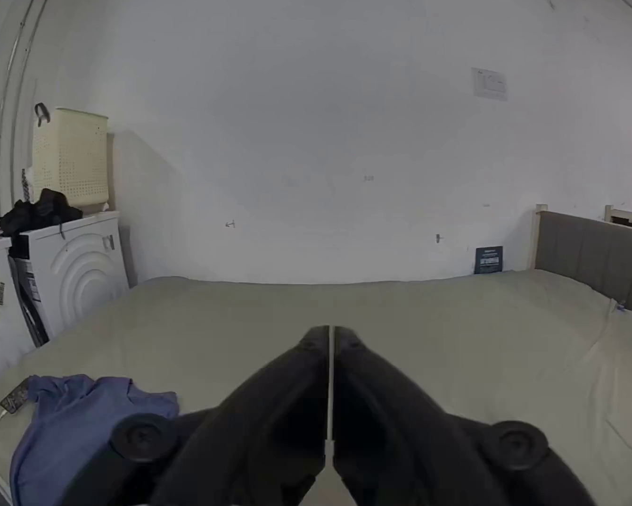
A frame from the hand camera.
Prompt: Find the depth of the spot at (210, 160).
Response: About 44.8 in

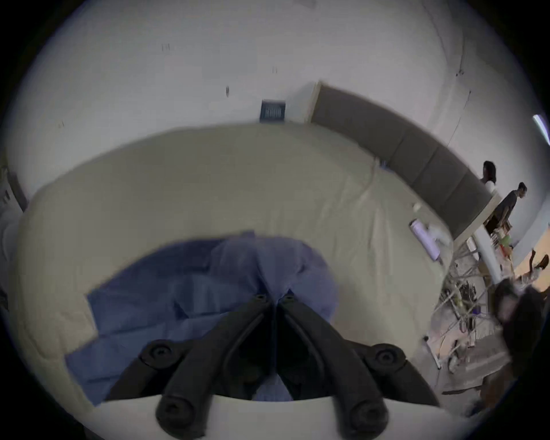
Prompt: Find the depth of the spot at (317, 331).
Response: About 2.4 in

